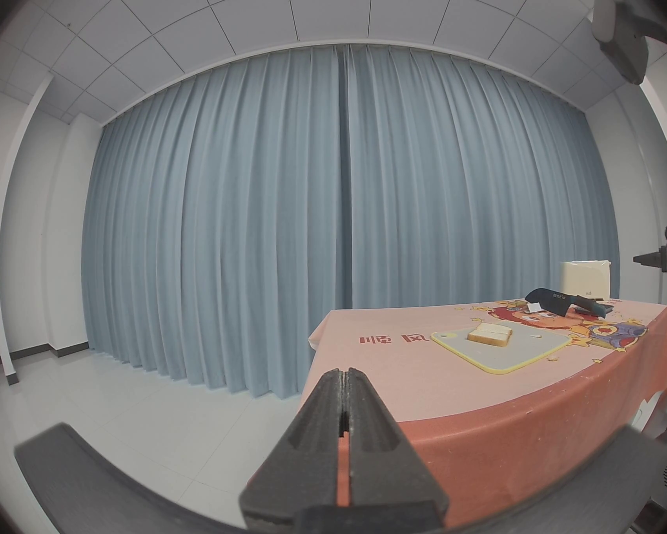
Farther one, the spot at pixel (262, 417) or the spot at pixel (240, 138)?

spot at pixel (240, 138)

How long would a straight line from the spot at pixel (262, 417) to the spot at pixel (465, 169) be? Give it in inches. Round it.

83

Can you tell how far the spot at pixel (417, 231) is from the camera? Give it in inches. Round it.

46

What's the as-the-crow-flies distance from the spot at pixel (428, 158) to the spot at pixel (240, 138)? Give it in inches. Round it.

53

